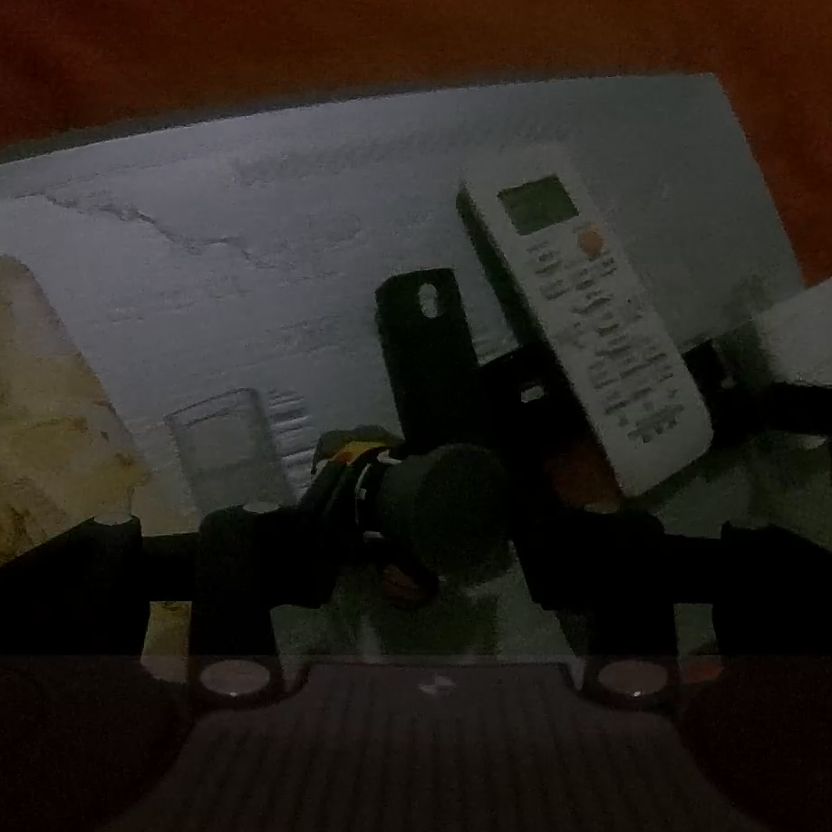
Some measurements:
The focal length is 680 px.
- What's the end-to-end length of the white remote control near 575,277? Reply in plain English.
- The real-world length of the white remote control near 575,277 comes to approximately 0.135 meters.
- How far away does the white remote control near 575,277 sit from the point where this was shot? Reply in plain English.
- The white remote control near 575,277 appears at a camera distance of 0.241 meters.
